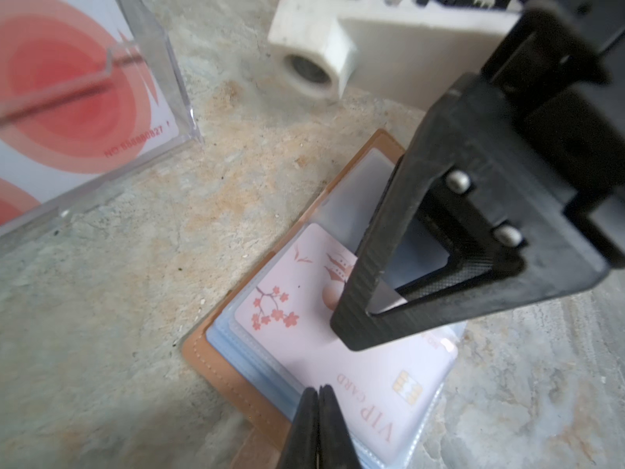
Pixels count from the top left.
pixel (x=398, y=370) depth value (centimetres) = 11.5
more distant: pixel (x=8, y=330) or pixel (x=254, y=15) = pixel (x=254, y=15)
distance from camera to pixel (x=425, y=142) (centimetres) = 8.2
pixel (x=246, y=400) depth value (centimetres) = 9.9
